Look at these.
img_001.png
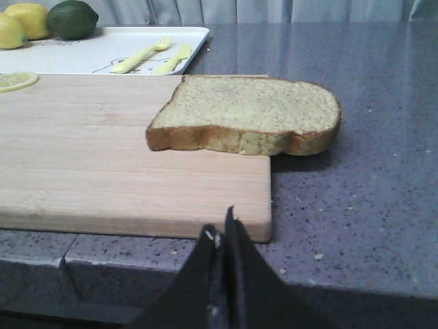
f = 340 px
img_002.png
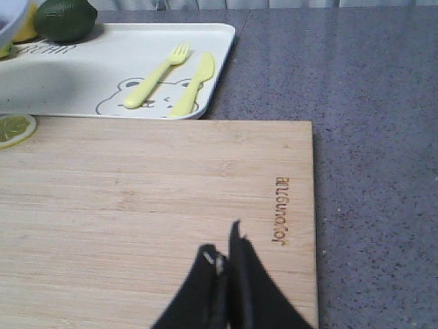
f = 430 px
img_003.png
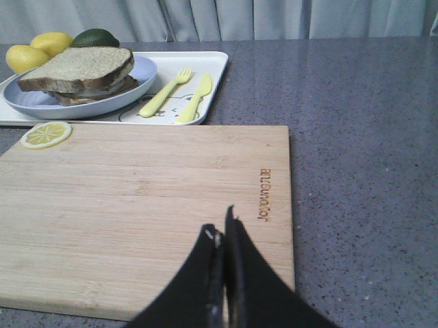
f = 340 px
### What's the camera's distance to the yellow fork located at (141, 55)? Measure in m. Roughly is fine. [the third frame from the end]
Approximately 0.49 metres.

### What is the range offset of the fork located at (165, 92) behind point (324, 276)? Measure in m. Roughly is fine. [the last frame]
Approximately 0.26 metres.

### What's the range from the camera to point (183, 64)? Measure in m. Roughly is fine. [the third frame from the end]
I'd estimate 0.44 metres.

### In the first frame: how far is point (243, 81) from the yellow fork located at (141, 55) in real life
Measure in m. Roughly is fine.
Close to 0.23 metres.

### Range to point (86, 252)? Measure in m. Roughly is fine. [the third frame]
0.27 metres or so.

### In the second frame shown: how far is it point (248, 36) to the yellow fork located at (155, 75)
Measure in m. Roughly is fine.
About 0.18 metres, straight-line.

